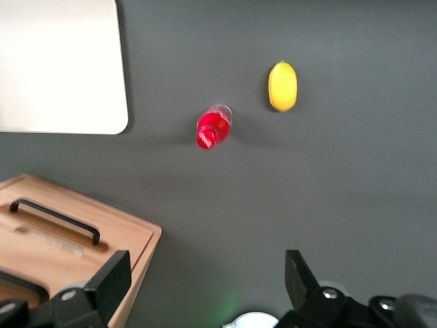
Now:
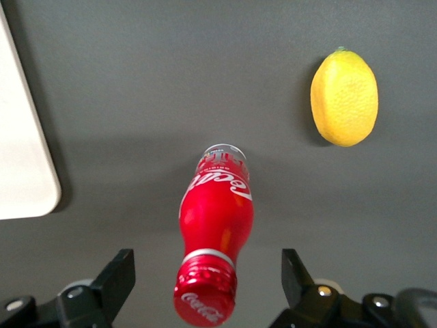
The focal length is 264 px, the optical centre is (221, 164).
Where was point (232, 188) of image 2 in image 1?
[221, 116]
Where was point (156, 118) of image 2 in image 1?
[186, 86]
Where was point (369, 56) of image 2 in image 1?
[300, 66]
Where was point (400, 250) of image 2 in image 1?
[312, 177]
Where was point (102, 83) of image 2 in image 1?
[160, 64]
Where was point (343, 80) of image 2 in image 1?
[280, 77]
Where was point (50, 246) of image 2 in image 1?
[116, 153]
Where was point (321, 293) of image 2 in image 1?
on the gripper
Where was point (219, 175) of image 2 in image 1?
[216, 112]
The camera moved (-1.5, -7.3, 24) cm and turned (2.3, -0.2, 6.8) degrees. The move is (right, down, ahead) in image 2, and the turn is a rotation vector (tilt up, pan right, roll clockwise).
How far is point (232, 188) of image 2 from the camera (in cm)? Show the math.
In image 1: (221, 116)
Lens distortion: small
Without the rotation = (221, 116) rotated by (-2.3, 0.2, -6.8) degrees = (217, 127)
Shift in y = 127 - 188 = -61 px
Pixels from centre = 127 - 164 = -37 px
Depth = (focal length × move down - pixels from centre × move ahead) / shift = (264 × (-7.3) - (-37) × 24) / (-61) = (-1927.2 - (-888)) / (-61) = -1039.2 / (-61) = 17.0 cm
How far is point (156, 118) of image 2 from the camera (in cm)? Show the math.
In image 1: (186, 86)
Lens distortion: small
Without the rotation = (186, 86) rotated by (-2.3, 0.2, -6.8) degrees = (179, 102)
Shift in x = 179 - 156 = 23 px
Pixels from centre = 179 - 221 = -42 px
Depth = (focal length × move right - pixels from centre × move ahead) / shift = (264 × (-1.5) - (-42) × 24) / 23 = (-396 - (-1008)) / 23 = 612 / 23 = 26.6 cm
